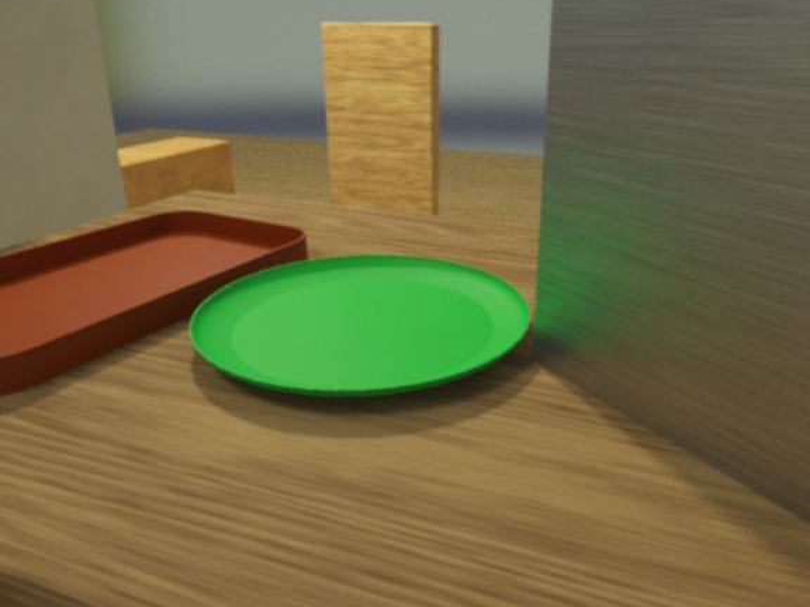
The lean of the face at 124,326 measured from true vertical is 0 degrees.
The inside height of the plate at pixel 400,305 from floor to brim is 1.2 cm.
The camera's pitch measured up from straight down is 67 degrees.
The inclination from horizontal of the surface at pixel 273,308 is 0 degrees.
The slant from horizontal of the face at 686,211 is 90 degrees.
